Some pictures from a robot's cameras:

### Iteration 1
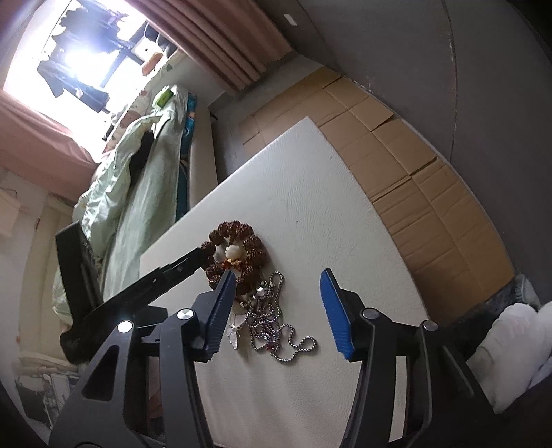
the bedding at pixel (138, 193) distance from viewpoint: 0.598 m
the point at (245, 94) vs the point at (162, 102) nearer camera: the point at (162, 102)
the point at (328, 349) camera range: 0.145 m

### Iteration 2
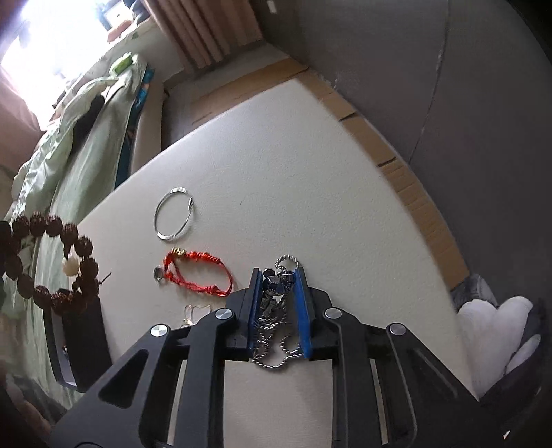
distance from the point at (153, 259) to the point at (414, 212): 0.652 m
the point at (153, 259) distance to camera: 0.175 m

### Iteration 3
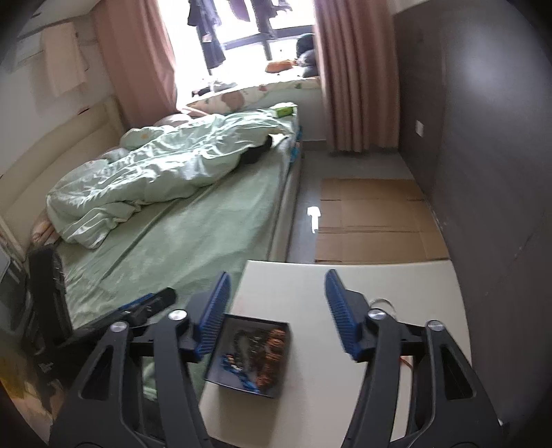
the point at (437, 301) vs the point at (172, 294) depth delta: 0.098 m

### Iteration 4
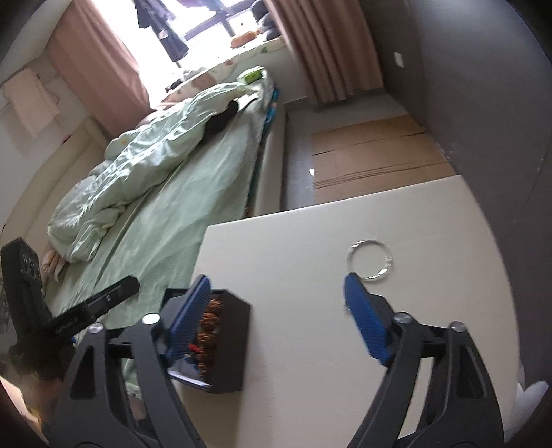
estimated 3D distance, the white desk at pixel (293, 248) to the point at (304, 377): 0.166 m
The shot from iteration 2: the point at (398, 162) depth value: 0.609 m
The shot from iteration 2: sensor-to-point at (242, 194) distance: 0.170 m

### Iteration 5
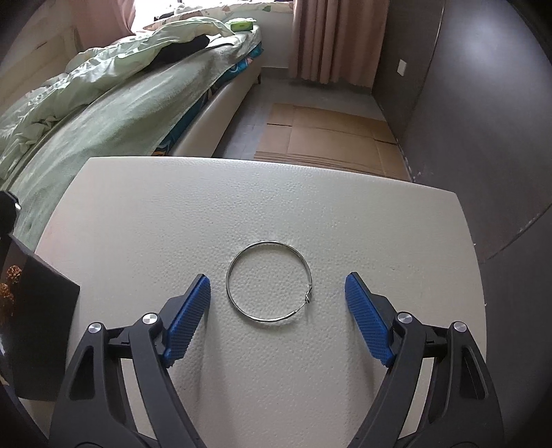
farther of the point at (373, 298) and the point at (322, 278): the point at (322, 278)
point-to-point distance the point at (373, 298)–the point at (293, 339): 0.050 m

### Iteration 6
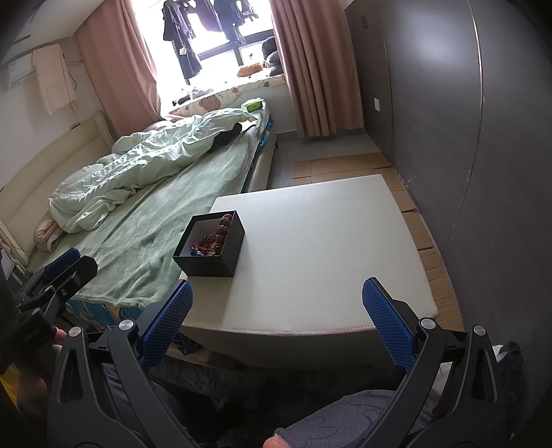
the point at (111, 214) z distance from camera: 0.761 m
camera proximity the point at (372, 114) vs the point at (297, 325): the point at (297, 325)
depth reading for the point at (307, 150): 1.697 m
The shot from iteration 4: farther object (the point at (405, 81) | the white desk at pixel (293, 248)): the point at (405, 81)
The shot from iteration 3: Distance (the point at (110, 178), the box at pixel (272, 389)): 1.178 m
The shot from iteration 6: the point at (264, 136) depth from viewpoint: 1.316 m
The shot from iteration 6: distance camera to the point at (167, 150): 0.862 m
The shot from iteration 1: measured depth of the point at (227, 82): 1.300 m
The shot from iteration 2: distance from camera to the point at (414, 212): 0.544 m
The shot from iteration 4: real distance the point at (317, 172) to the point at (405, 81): 0.813 m
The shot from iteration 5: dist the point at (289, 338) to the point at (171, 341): 0.064 m
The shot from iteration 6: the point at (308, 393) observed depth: 0.485 m
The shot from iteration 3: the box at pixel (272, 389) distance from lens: 0.210 m
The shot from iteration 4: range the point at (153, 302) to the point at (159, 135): 1.016 m
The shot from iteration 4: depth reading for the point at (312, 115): 1.448 m
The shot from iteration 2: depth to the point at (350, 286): 0.122 m
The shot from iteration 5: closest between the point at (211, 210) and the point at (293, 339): the point at (293, 339)
